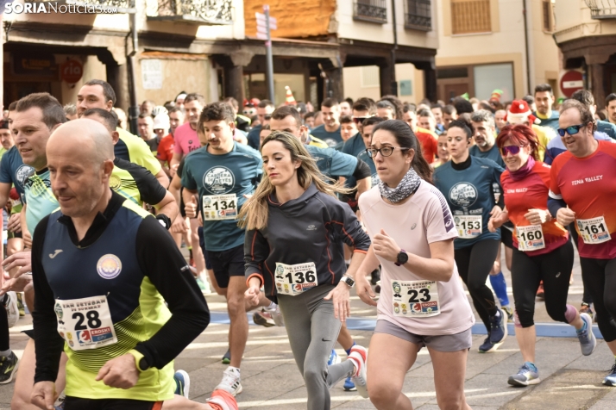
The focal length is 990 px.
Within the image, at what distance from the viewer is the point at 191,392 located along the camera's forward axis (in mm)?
6742

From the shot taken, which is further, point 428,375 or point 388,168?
point 428,375

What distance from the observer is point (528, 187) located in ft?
23.6

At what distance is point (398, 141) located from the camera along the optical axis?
4844 millimetres

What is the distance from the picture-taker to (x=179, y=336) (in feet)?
11.4

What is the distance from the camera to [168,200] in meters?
6.01

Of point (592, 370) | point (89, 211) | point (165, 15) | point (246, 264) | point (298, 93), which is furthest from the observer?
point (298, 93)

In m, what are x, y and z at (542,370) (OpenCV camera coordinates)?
(1.66, 1.17, 7.02)

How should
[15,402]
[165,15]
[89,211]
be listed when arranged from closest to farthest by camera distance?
1. [89,211]
2. [15,402]
3. [165,15]

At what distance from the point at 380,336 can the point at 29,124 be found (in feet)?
6.72

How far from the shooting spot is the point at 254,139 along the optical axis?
13.5 meters

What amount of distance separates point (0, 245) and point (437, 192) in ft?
12.7

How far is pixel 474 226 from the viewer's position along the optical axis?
25.6 ft

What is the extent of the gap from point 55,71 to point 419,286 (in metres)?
17.4

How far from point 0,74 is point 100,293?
12.5 ft

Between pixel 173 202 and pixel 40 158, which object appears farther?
pixel 173 202

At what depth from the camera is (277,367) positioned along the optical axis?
24.4 ft

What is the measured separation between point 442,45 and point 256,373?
37644 millimetres

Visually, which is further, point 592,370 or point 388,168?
point 592,370

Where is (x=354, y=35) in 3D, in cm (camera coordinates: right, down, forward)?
(131, -482, 2822)

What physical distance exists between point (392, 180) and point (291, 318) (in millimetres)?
1332

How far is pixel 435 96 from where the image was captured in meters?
33.0

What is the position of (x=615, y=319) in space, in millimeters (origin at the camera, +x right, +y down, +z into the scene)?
(1993, 746, 6426)
